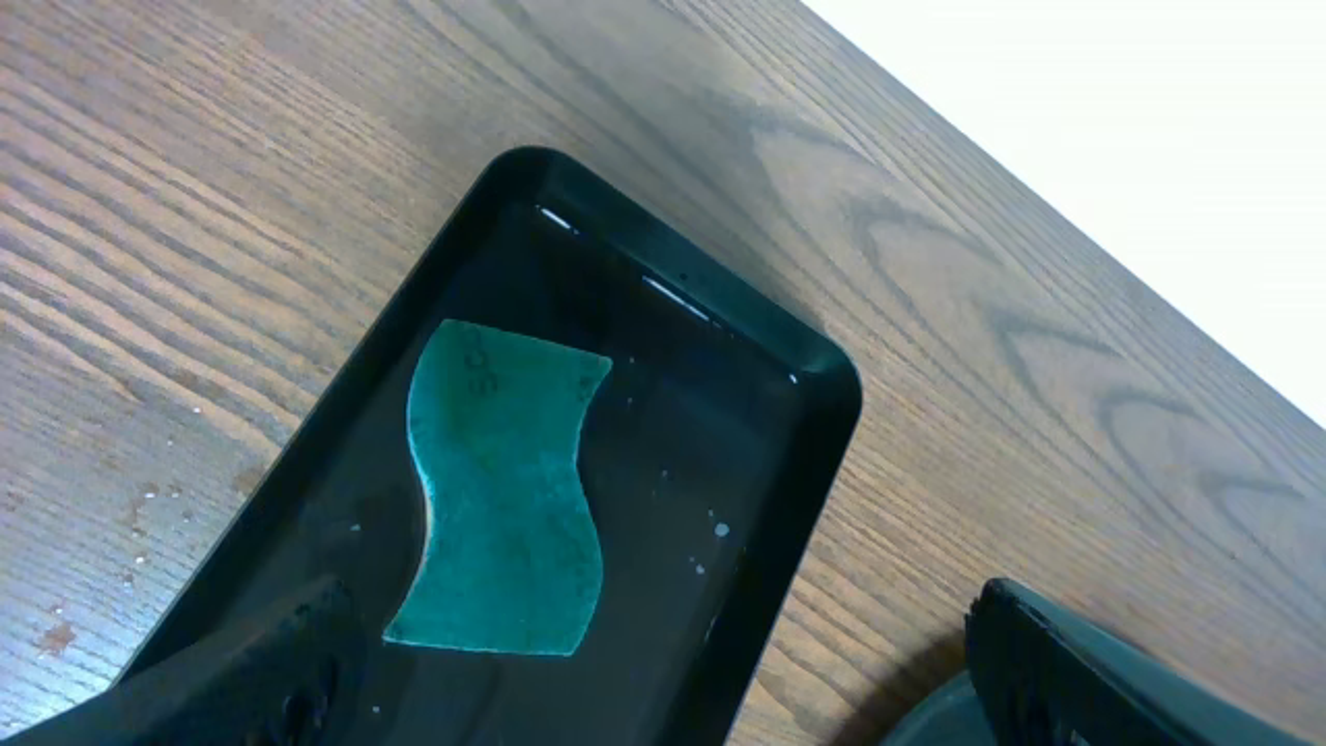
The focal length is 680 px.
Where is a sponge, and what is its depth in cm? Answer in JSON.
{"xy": [504, 498], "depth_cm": 24.4}
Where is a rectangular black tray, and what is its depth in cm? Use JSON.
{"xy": [798, 448], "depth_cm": 31.7}
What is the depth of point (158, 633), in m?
0.194
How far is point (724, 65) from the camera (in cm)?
35.4
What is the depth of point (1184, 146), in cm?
35.5
